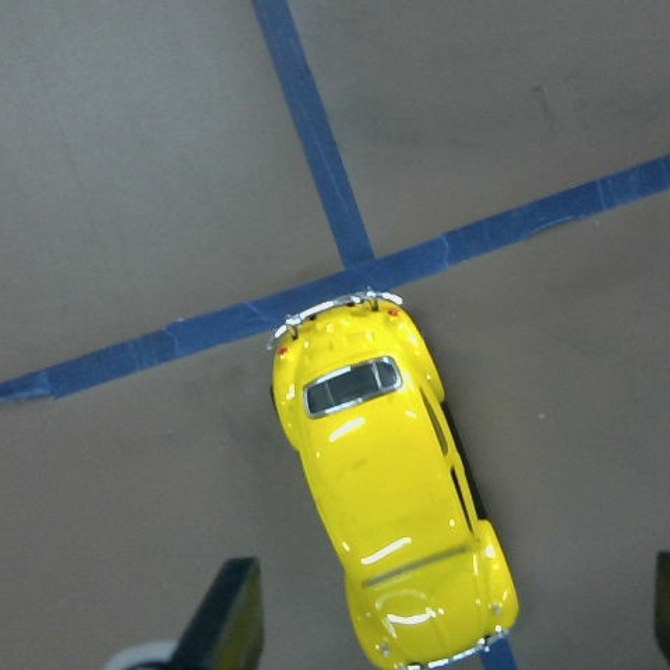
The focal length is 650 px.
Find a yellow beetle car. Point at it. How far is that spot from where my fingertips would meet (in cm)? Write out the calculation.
Where the fingertips would meet: at (455, 573), depth ≈ 16.0 cm
Yellow beetle car: at (358, 390), depth ≈ 17.1 cm
Ahead = object depth − fingertip depth = 17.1 − 16.0 = 1.1 cm
Right of the fingertips ≈ -2.5 cm
Down from the fingertips ≈ -4.4 cm
Total distance = √(ahead² + right² + down²) = √(1.1² + (-2.5)² + (-4.4)²) = 5.2 cm
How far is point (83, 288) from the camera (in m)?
0.197
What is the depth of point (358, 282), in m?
0.199
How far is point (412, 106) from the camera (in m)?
0.196
